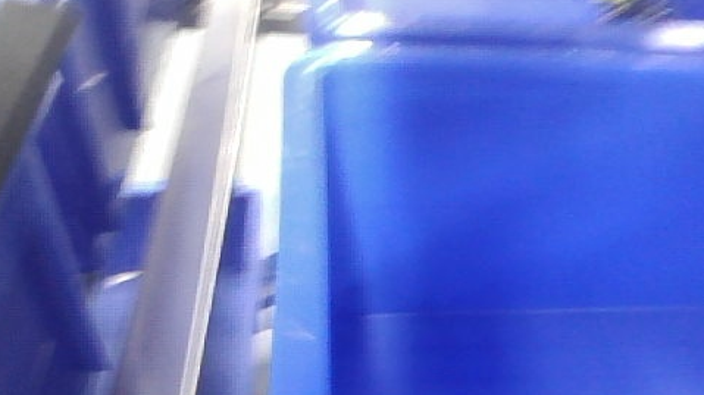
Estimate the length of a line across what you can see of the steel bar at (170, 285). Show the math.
Real span ≈ 4.1 cm
Edges: (143, 280), (214, 294)
Apparent span = √((214 - 143)² + (294 - 280)²) = 72 px
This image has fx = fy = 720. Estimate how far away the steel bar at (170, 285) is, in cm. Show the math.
Depth = focal length × real span / apparent span = 720 × 4.1 / 72 = 41.0 cm
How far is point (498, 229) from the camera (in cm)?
39.8
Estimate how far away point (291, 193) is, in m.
0.267
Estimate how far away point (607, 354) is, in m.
0.436
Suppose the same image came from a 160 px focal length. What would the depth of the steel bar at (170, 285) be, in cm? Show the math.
Depth = focal length × real span / apparent span = 160 × 4.1 / 72 = 9.1 cm
